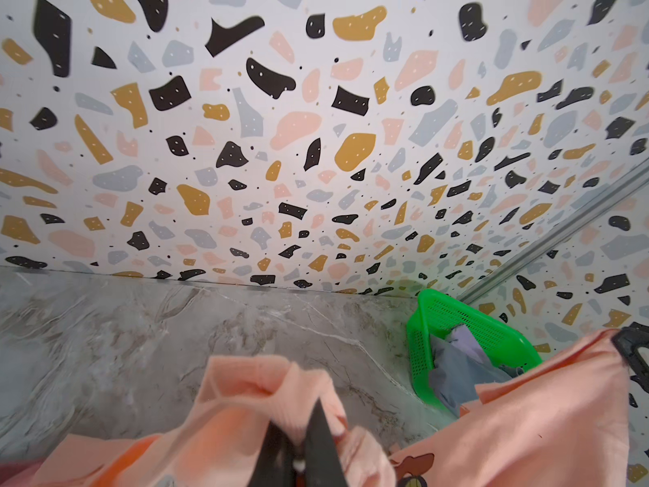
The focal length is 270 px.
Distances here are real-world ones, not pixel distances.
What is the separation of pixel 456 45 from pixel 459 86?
2.13 inches

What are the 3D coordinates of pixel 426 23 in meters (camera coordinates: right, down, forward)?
(0.114, -0.233, 0.331)

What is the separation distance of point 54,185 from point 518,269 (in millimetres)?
1016

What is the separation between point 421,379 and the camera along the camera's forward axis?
22.90 inches

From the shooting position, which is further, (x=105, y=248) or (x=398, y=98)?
(x=105, y=248)

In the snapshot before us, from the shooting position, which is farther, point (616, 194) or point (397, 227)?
point (616, 194)

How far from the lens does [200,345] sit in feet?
1.48

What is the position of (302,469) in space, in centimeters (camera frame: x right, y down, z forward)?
(-0.6, 5.4, 6.7)

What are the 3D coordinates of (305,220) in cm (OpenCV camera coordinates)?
(-3.8, -3.7, 50.6)

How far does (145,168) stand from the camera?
0.35 m

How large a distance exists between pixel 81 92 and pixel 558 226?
951 millimetres

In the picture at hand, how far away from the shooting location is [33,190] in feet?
1.08

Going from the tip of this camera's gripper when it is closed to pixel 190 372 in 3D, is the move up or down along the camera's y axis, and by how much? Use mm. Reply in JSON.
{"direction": "down", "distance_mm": 140}

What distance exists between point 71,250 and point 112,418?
0.25 meters

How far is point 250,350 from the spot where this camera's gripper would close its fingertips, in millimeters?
435

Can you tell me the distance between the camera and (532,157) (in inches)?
21.20

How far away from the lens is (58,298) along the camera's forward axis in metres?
0.39

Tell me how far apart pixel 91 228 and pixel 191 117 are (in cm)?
24.2

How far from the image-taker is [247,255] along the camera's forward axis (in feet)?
1.75

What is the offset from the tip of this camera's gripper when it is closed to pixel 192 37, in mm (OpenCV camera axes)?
(-125, -248, 182)

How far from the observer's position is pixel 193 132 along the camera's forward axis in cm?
33.8

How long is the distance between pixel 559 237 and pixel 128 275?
3.230 ft

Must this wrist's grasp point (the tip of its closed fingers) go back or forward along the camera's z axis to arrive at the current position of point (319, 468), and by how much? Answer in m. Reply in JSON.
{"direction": "back", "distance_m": 0.031}

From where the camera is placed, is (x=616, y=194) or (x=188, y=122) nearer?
(x=188, y=122)

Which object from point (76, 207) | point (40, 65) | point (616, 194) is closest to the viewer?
point (40, 65)

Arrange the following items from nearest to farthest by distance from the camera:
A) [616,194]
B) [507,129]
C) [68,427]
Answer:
[68,427] < [507,129] < [616,194]

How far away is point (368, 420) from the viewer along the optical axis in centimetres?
51.2
